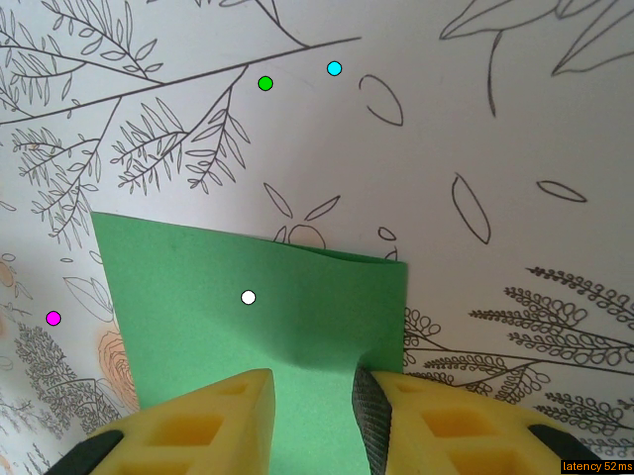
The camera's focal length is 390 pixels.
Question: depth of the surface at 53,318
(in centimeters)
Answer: Roughly 15.4 centimetres.

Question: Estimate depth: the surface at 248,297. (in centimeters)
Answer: Roughly 9.8 centimetres.

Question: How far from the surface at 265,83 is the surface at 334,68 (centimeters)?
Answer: Roughly 1.5 centimetres.

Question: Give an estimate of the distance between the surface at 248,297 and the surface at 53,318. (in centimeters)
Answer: Roughly 10.6 centimetres.

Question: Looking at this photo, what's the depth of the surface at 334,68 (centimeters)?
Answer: Roughly 7.0 centimetres.

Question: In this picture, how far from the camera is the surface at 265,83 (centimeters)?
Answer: Roughly 7.7 centimetres.

